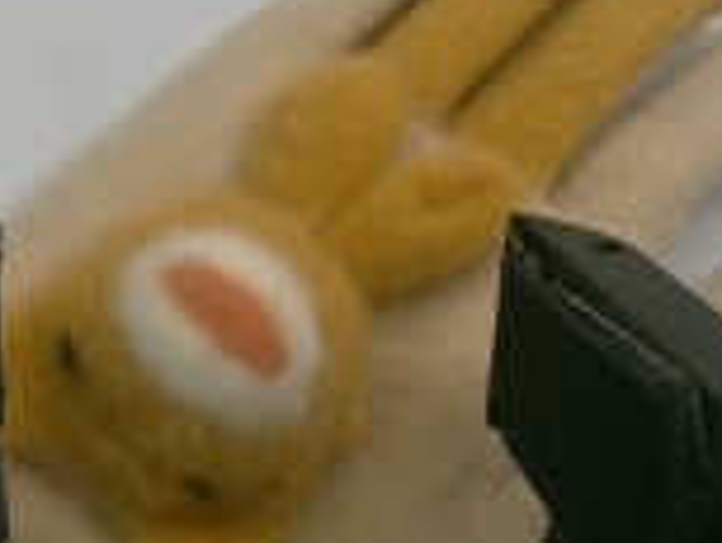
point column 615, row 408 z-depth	8.4 centimetres
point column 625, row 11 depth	16.3 centimetres
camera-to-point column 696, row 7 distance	16.7 centimetres
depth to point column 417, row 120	15.0 centimetres
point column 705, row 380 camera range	7.6 centimetres
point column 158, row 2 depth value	16.7 centimetres
